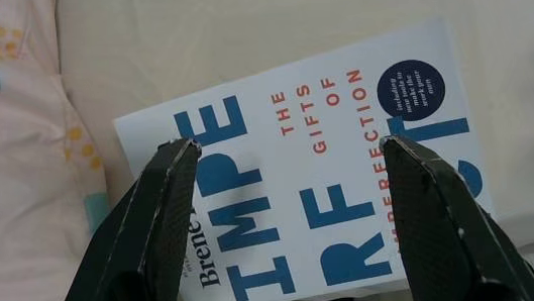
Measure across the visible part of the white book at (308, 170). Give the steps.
True size ≈ 14.7 cm
Edge pixels: (277, 68), (347, 295)
Apparent size = √((347 − 277)² + (295 − 68)²) = 238 px
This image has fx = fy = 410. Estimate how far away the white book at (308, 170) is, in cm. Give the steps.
Depth = focal length × true size ÷ apparent size = 410 × 14.7 ÷ 238 = 25.3 cm
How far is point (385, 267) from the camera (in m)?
0.249
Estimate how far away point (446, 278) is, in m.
0.075
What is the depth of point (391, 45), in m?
0.237
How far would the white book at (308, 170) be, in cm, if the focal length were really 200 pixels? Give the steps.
Depth = focal length × true size ÷ apparent size = 200 × 14.7 ÷ 238 = 12.4 cm
